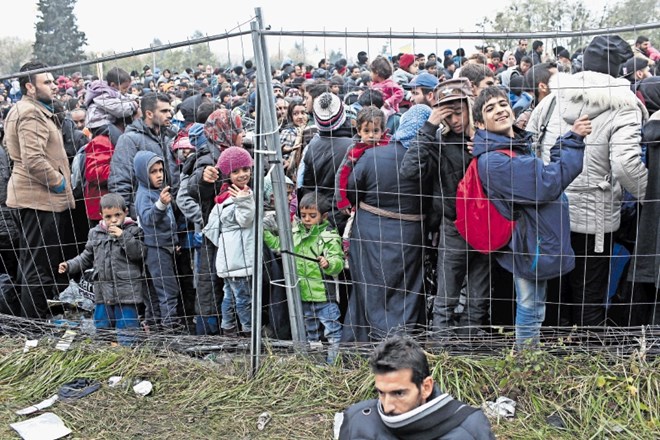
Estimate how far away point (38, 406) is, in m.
4.875
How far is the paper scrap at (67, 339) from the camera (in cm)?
551.2
